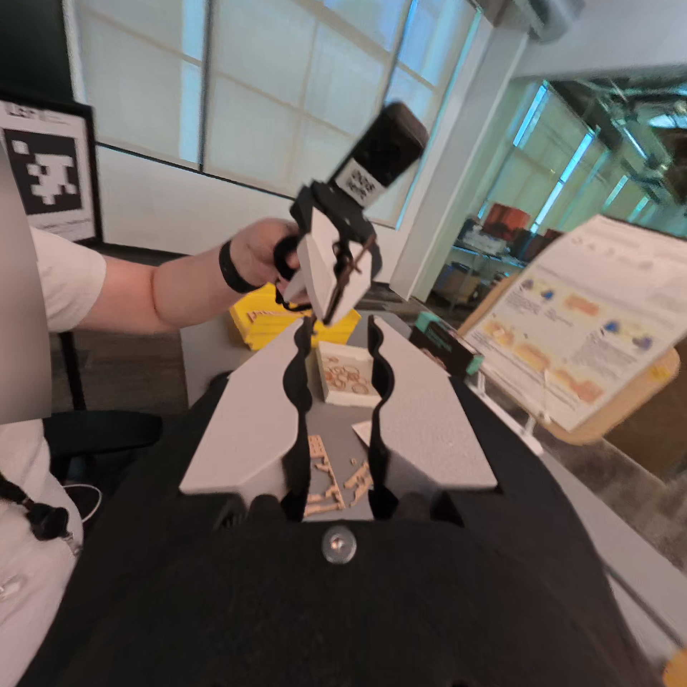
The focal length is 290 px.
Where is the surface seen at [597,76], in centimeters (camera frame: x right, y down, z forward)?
(209.4, -219.7, 237.4)

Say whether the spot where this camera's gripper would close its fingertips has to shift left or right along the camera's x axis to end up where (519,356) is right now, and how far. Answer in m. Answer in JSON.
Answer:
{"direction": "right", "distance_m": 0.382}

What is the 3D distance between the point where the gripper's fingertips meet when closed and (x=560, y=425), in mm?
588

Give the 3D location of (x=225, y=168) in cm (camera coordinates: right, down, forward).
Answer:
(-104.4, -154.3, 254.4)

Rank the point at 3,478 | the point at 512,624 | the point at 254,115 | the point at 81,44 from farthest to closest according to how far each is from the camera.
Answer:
the point at 254,115, the point at 81,44, the point at 3,478, the point at 512,624

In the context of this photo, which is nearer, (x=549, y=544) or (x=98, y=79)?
(x=549, y=544)

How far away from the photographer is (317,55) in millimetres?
2401

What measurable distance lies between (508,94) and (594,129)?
2.28 m

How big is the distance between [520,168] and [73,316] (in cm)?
532.5

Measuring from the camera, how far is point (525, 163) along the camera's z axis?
4.12m

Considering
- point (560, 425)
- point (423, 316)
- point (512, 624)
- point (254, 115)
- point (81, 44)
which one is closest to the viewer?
point (512, 624)

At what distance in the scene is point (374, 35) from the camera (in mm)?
2498

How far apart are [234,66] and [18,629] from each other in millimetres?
3132

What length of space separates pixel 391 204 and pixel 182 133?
7.302ft

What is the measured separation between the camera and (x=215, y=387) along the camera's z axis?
0.09 m

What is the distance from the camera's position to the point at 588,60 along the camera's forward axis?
2345 millimetres

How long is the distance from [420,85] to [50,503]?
3938mm

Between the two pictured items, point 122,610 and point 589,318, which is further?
point 589,318

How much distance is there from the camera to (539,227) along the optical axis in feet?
16.27

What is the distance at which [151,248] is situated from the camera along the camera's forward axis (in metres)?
2.57

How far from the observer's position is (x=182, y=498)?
6.1 cm

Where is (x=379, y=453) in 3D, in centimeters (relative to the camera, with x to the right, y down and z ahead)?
(0.9, 2.7, 7.2)

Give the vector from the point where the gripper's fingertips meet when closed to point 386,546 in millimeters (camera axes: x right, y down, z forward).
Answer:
(9, 48, -103)

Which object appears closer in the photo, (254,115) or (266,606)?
(266,606)

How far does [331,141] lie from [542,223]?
4127 mm

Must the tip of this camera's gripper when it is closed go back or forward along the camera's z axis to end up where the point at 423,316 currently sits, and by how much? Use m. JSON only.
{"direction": "forward", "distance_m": 0.578}

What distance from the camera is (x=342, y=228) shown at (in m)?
0.25
